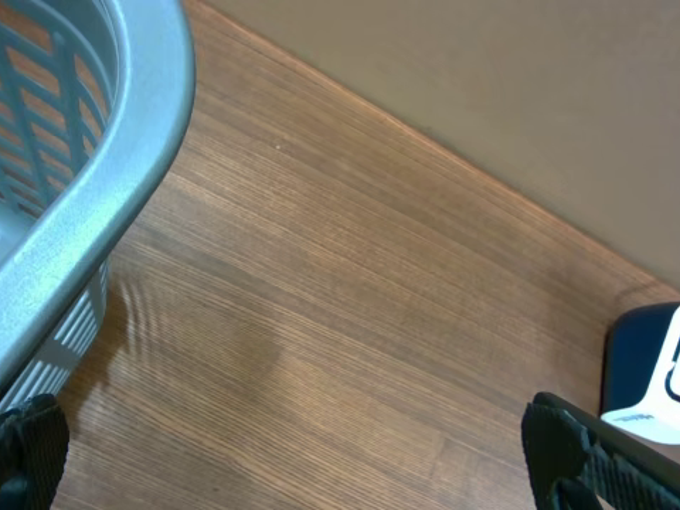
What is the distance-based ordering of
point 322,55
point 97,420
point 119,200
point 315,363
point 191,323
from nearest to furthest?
point 119,200
point 97,420
point 191,323
point 315,363
point 322,55

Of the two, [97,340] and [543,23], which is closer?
[97,340]

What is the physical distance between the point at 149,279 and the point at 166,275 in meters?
0.014

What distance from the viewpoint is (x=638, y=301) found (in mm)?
539

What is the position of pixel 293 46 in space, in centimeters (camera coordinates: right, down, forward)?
(-4.9, -21.9, 48.0)

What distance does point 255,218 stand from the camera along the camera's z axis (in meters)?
0.416

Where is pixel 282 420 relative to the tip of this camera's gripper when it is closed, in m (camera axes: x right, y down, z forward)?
(-0.037, 0.099, 0.273)

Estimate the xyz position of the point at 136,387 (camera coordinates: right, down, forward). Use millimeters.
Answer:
(-155, 101, 337)

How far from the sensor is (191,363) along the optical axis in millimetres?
357

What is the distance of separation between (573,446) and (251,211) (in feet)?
1.193

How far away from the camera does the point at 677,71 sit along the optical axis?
1.198 ft

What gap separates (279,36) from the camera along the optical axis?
47.6 centimetres

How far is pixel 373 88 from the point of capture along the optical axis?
1.606 ft

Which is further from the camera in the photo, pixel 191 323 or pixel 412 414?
pixel 412 414

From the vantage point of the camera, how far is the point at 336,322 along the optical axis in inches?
16.17

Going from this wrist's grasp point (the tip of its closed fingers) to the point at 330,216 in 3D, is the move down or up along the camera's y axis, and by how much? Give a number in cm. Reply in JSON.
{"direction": "up", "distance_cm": 7.1}

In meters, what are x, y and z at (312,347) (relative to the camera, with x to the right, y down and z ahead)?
(-0.025, 0.080, 0.395)

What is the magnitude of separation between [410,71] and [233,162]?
0.632 feet

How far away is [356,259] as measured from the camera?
43.7 cm

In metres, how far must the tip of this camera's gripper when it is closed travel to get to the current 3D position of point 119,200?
0.061

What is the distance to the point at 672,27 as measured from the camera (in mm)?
342

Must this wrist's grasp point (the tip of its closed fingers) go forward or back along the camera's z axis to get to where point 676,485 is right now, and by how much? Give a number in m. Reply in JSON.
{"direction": "back", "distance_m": 0.031}

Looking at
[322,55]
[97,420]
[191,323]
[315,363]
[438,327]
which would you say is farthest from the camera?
[322,55]

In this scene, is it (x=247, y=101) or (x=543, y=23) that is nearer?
(x=543, y=23)

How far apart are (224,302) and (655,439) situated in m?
0.433

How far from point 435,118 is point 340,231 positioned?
0.164 meters

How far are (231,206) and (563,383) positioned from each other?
0.365 meters
